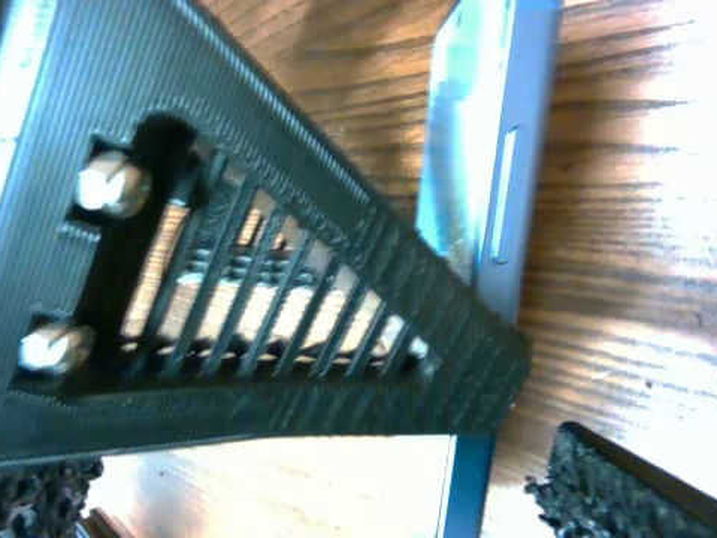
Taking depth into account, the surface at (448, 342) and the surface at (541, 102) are 3.9 centimeters apart.
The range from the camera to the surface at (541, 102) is 7.5 centimeters.
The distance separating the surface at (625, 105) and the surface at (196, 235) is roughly 10.4 centimeters.
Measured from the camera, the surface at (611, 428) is 13.0 centimeters away.
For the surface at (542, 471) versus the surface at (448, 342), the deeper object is the surface at (542, 471).
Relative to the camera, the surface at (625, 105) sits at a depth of 11.5 centimeters.
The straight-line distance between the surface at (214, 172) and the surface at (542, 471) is 13.3 centimeters.
